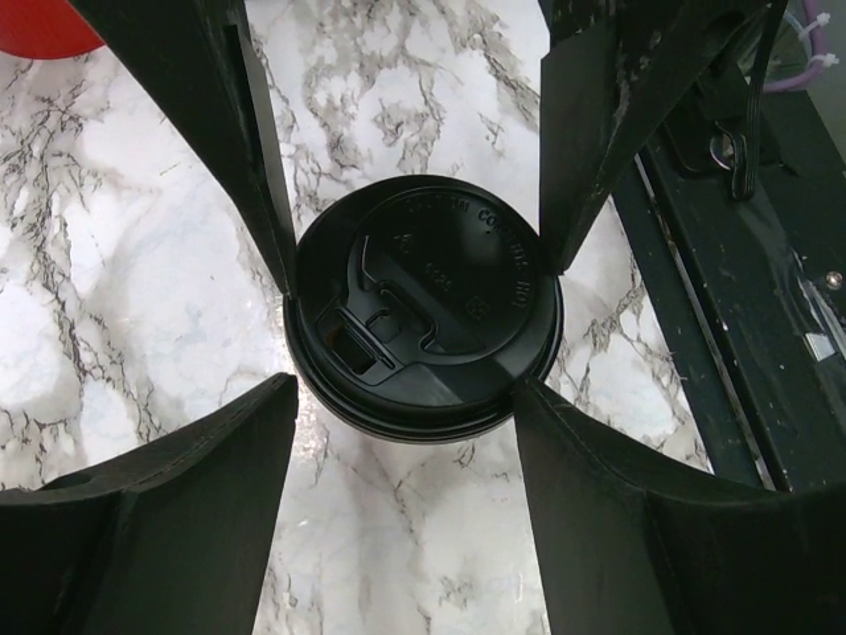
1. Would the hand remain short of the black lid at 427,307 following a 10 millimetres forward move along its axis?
Yes
